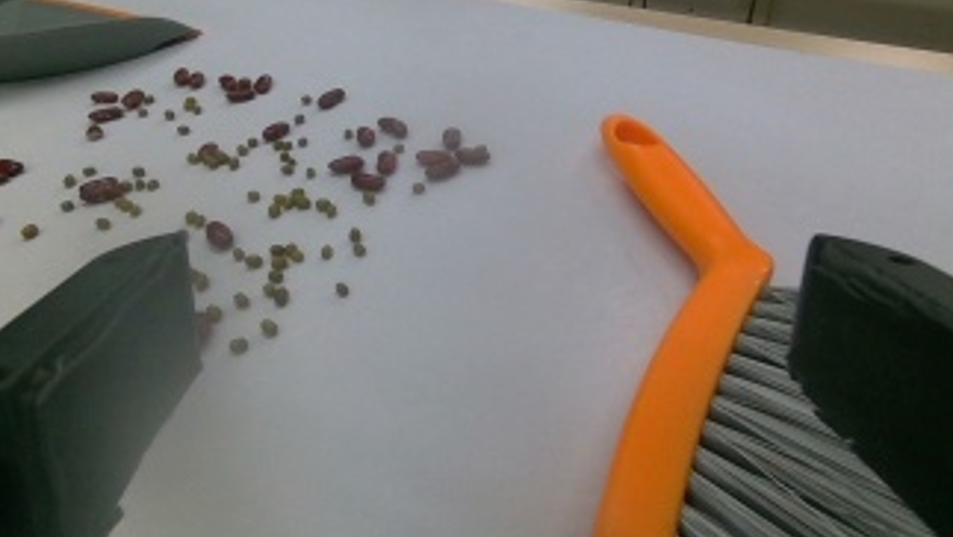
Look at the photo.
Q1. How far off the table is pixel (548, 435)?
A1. 0.0 centimetres

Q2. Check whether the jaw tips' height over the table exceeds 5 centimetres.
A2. yes

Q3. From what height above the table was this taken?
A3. 13.8 centimetres

